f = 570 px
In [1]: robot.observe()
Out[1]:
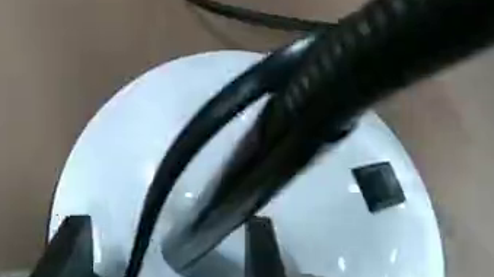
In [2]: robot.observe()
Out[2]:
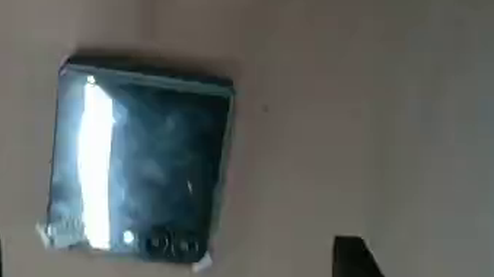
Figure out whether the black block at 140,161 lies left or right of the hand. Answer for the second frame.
Left
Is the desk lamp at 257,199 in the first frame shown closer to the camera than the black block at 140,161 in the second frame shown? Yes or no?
Yes
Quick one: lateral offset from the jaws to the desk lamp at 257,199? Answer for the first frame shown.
Right by 1.9 cm
